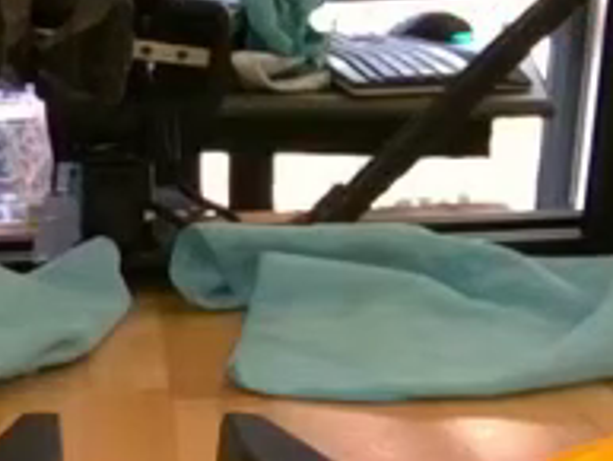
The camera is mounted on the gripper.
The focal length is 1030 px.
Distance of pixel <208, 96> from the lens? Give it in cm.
61.0 centimetres

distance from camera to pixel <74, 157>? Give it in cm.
74.1 centimetres

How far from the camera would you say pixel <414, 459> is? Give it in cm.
52.2 centimetres

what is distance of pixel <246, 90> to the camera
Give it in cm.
113.6 centimetres

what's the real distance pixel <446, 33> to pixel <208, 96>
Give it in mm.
950 millimetres

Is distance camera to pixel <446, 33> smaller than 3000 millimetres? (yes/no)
yes

